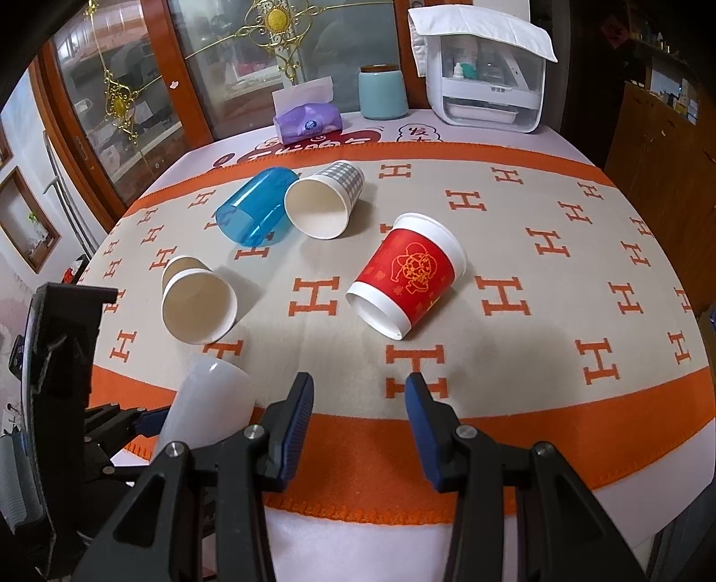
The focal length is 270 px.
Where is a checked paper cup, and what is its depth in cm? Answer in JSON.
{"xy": [325, 204], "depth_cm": 26.5}
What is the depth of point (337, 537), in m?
0.134
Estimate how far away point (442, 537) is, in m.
0.126
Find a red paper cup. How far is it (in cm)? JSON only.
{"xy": [410, 280], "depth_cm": 17.7}
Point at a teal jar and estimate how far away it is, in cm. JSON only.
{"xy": [383, 92], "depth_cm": 45.6}
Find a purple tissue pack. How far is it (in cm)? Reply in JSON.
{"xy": [307, 123], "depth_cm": 45.9}
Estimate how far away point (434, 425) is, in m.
0.082
